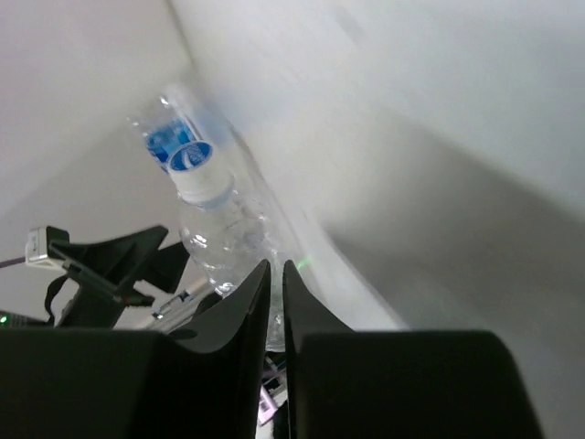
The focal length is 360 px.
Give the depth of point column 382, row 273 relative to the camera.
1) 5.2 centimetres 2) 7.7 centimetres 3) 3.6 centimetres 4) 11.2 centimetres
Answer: 4
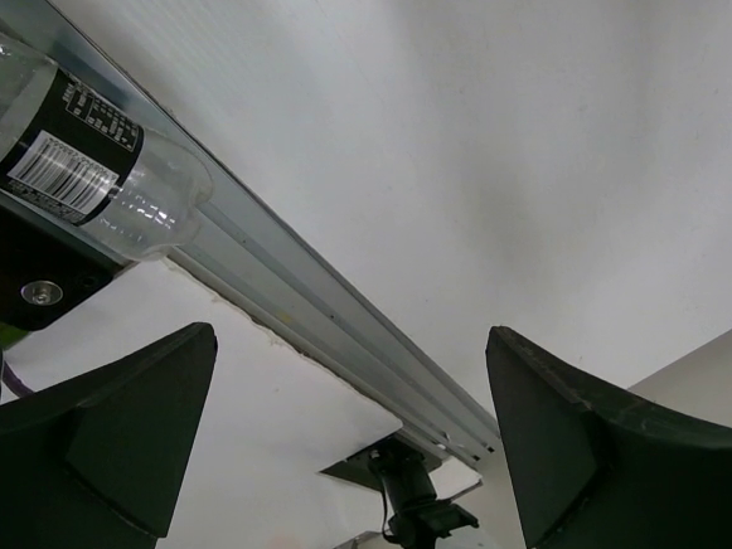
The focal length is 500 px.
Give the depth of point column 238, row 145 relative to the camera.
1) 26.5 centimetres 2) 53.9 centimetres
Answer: 1
